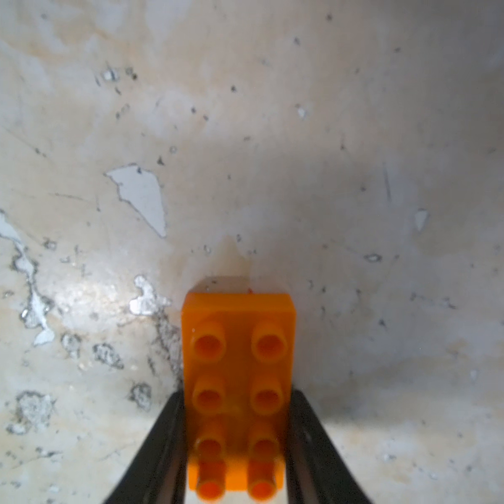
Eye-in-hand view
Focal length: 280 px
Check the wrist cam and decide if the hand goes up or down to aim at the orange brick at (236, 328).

up

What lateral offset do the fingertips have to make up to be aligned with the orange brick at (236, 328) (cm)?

right by 0.2 centimeters

